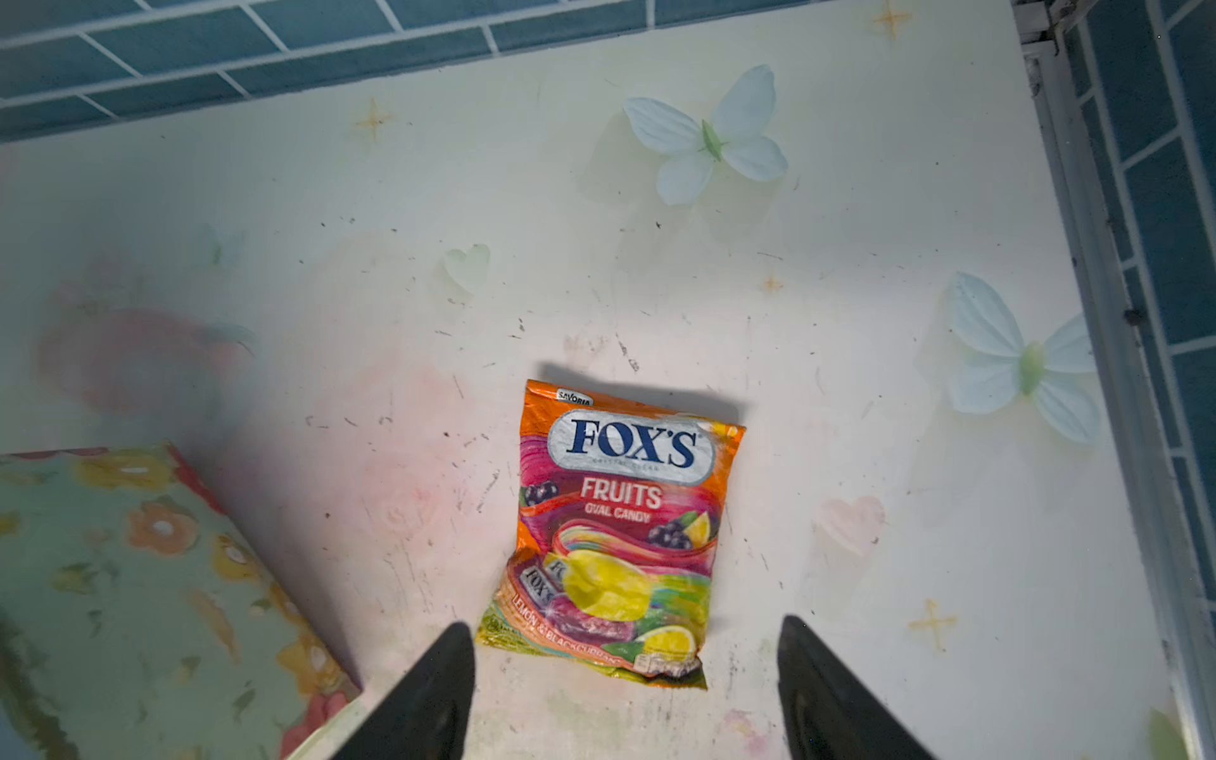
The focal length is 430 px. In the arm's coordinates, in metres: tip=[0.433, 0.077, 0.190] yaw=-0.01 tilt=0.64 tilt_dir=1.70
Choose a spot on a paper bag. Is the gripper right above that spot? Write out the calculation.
Paper bag: pixel (132, 559)
Where the gripper would land: (640, 544)
Offset right in the image: about -0.247 m
Offset up in the image: about -0.001 m
Image right, in the arm's axes = (cos(yaw), sin(yaw)) = (cos(-0.01), sin(-0.01)) = (1.000, -0.010)
Image up, in the arm's axes = (-sin(yaw), cos(yaw)) = (0.010, 1.000)
Move = offset right * image right + offset up * image up = -0.247 * (1.000, -0.010) + (-0.001) * (0.010, 1.000) = (-0.247, 0.001) m
New position = tip + move = (0.433, 0.077) + (-0.247, 0.001) = (0.186, 0.078) m
Length of the move = sqrt((-0.247)^2 + 0.001^2) = 0.247 m
Lined up (within 0.02 m)? 0.247 >= 0.02, so no
